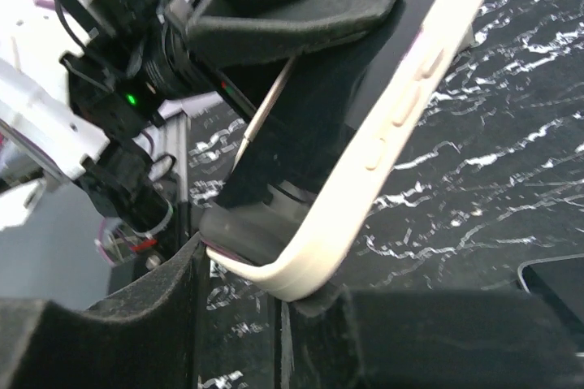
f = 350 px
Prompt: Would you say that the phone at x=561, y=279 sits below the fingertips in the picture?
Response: yes

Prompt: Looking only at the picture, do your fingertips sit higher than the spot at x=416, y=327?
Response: yes

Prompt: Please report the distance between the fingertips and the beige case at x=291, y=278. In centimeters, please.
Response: around 7.1 centimeters

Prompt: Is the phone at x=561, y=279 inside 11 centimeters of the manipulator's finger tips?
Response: no

